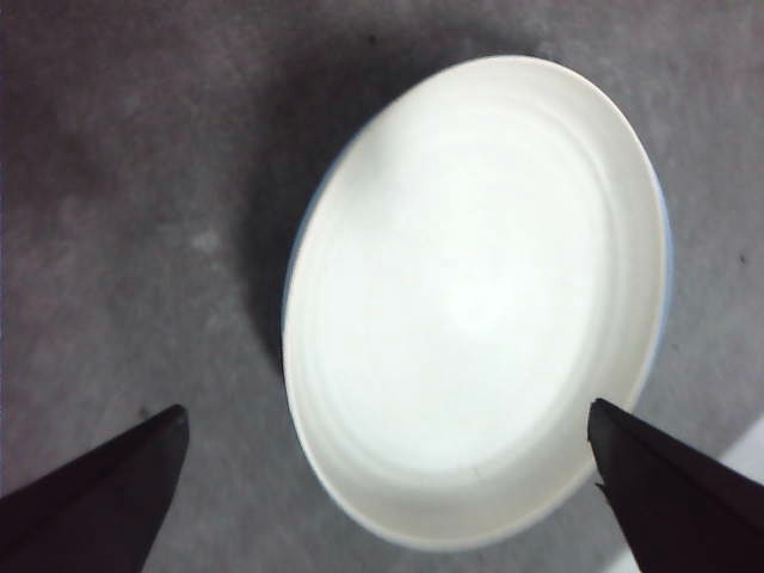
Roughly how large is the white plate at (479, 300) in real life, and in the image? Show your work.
Real span ≈ 20.5 cm
Opposite edges: (387, 540), (560, 66)
Span in the image = √((560 - 387)² + (540 - 66)²) = 505 px
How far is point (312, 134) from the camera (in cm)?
20.9
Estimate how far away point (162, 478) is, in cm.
11.0
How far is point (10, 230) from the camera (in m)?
0.174
